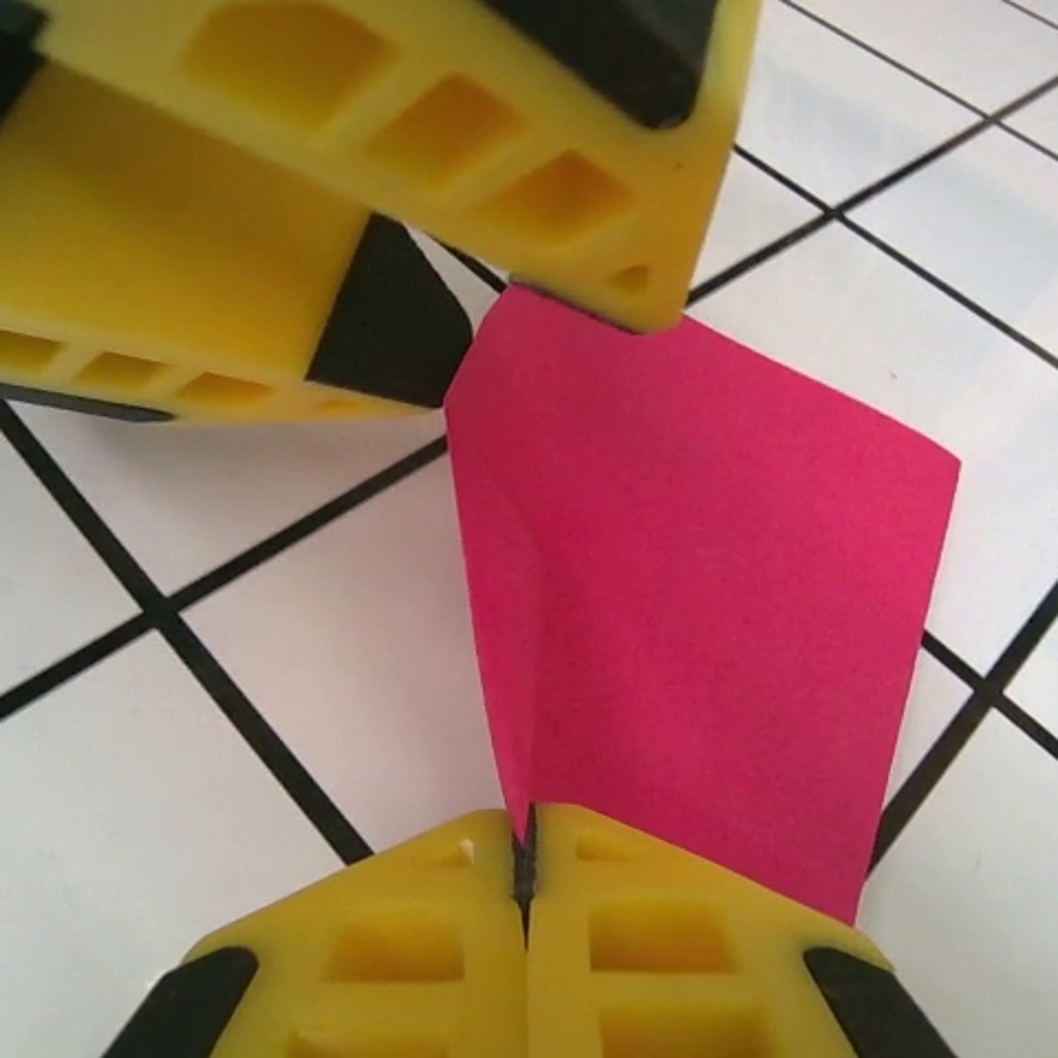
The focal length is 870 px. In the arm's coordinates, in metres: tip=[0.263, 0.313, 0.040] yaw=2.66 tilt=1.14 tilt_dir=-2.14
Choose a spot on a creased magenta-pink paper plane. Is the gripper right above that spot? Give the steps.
Creased magenta-pink paper plane: at (702, 534)
Where the gripper would land: (488, 933)
Gap right in the picture ≈ 0.038 m
Gap up in the picture ≈ 0.067 m
Picture right, in the arm's axes = (cos(yaw), sin(yaw)) = (cos(2.66), sin(2.66)) = (-0.886, 0.463)
Picture up, in the arm's axes = (-sin(yaw), cos(yaw)) = (-0.463, -0.886)
Move = gap right × picture right + gap up × picture up = 0.038 × (-0.886, 0.463) + 0.067 × (-0.463, -0.886) = (-0.065, -0.042) m
New position = tip + move = (0.263, 0.313) + (-0.065, -0.042) = (0.198, 0.271) m
Distance to move = √((-0.065)² + (-0.042)²) = 0.077 m
Lined up (within 0.02 m)? 0.077 ≥ 0.02, so no
